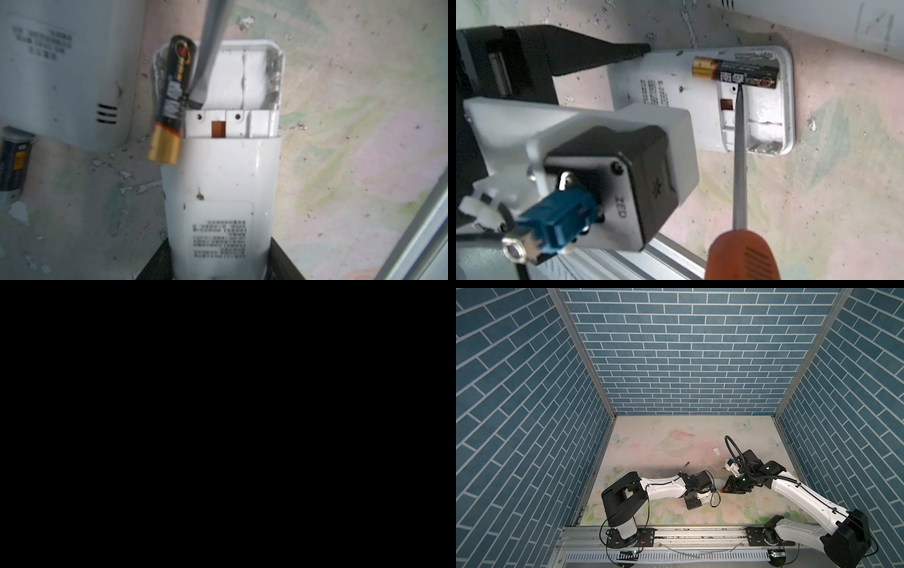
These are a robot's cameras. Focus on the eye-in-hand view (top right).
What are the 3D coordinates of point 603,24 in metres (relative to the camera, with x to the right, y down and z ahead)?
(-0.050, -0.073, 0.265)

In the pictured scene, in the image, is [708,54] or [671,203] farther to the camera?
[708,54]

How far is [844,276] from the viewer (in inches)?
7.90

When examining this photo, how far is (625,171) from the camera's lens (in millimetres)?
107

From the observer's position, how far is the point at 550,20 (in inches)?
11.84

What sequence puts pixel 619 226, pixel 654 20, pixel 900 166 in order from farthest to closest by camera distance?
pixel 654 20
pixel 900 166
pixel 619 226

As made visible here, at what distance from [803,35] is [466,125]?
0.154 m

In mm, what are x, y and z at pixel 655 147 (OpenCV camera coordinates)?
(-7, 2, 119)

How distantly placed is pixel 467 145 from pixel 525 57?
41mm

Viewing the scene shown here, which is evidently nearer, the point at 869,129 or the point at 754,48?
the point at 869,129

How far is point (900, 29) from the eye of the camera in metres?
0.135

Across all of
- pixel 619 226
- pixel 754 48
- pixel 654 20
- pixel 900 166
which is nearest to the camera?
pixel 619 226

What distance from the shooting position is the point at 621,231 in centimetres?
11.6

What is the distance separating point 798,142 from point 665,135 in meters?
0.098

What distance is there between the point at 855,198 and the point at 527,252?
0.502 feet

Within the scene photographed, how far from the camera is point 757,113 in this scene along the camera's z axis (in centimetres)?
19.5

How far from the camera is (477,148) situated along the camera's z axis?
0.555 feet

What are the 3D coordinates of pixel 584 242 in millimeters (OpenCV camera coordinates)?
(-29, 31, 124)

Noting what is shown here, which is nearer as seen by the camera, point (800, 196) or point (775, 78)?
point (775, 78)

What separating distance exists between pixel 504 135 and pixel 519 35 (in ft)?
0.134

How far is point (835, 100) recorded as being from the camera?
0.175 metres

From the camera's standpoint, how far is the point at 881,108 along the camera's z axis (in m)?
0.162

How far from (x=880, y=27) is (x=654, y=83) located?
129 millimetres
